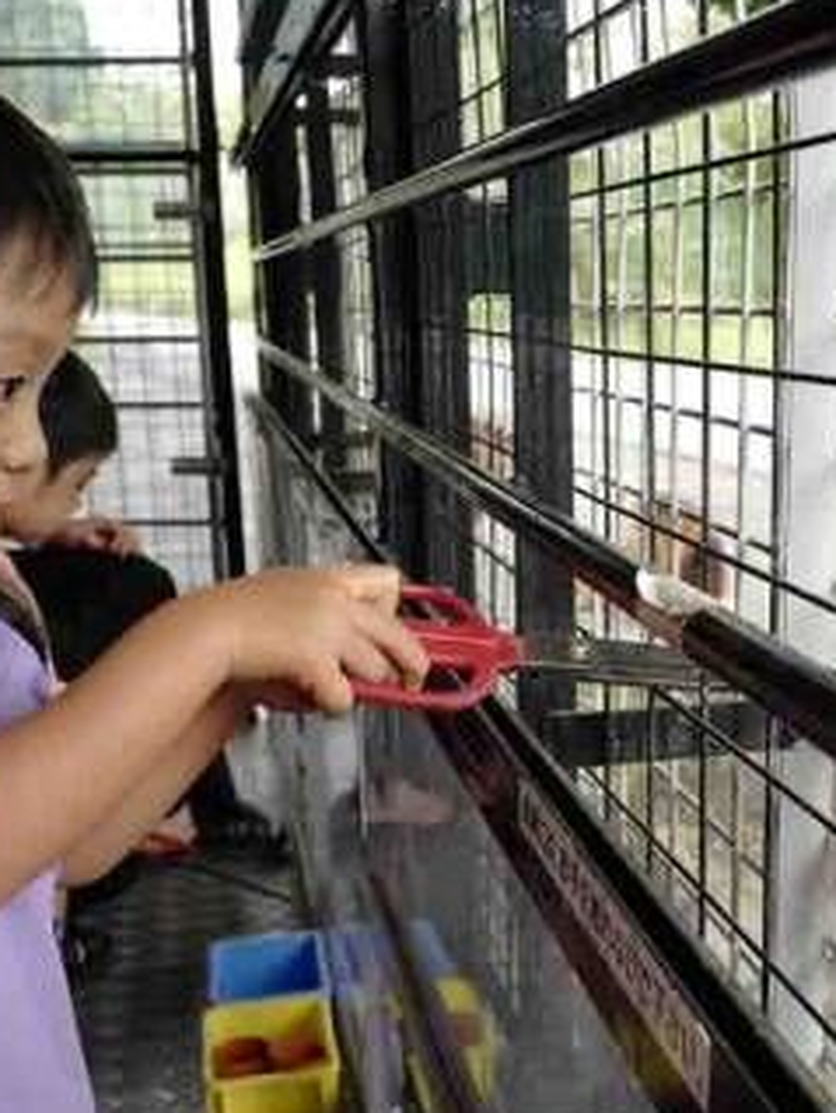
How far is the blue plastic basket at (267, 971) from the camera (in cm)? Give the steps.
Opposite edges: (206, 974), (324, 960)
Actual size ≈ 20.9 cm
Apparent size = √((324 − 206)² + (974 − 960)²) = 119 px
Focal length ≈ 1520 px
Distance from the camera = focal length × actual size / apparent size = 1520 × 20.9 / 119 = 267.0 cm
